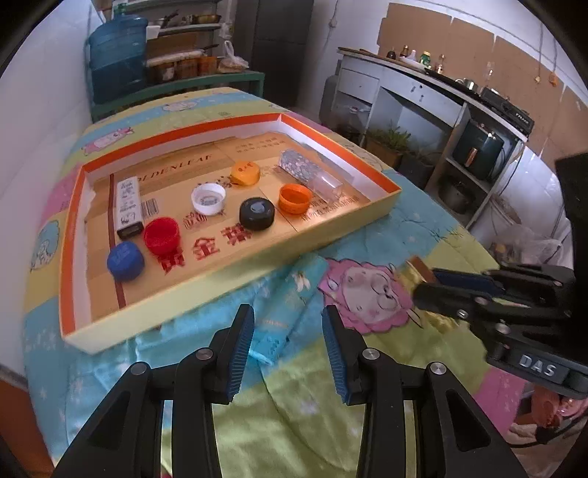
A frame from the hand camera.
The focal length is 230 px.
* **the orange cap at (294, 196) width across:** 3.0 centimetres
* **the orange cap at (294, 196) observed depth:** 21.3 centimetres
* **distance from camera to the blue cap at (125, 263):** 13.2 centimetres
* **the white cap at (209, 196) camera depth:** 19.1 centimetres
